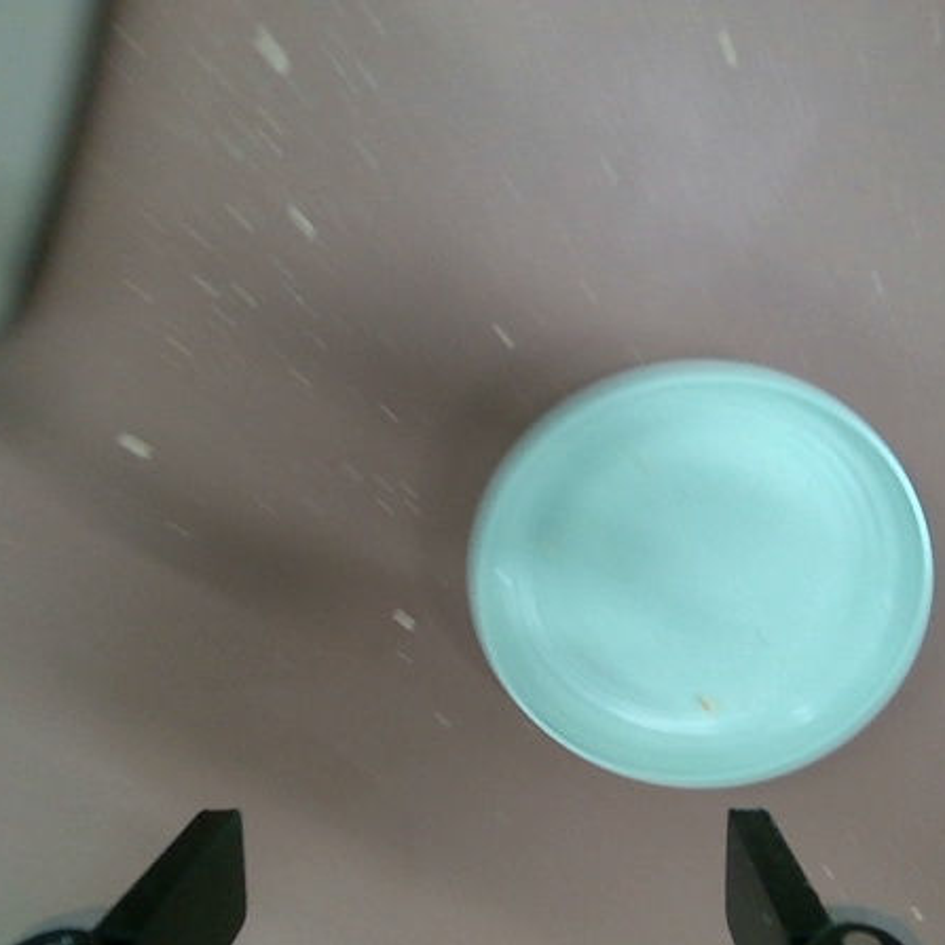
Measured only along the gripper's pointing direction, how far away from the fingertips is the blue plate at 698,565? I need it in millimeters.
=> 215 millimeters
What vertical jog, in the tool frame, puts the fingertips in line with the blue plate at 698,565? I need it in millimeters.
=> 21 millimeters up
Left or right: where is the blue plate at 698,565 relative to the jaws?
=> right
